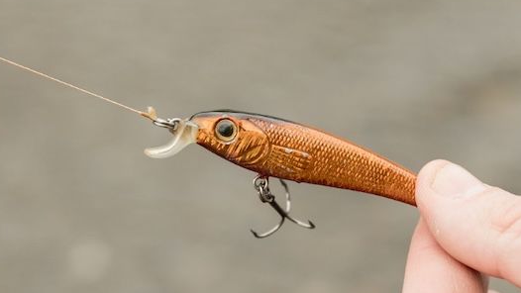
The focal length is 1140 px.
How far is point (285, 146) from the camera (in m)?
0.297
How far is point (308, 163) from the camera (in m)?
0.303
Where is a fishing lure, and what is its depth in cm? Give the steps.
Pixel: (284, 157)
Endpoints: (147, 115), (412, 189)
Size in pixels = √((412 − 147)² + (189 − 115)²) = 275 px
Real size ≈ 7.3 cm
Depth = focal length × real size ÷ size in pixels = 1140 × 7.3 ÷ 275 = 30.3 cm
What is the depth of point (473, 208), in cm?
28.3
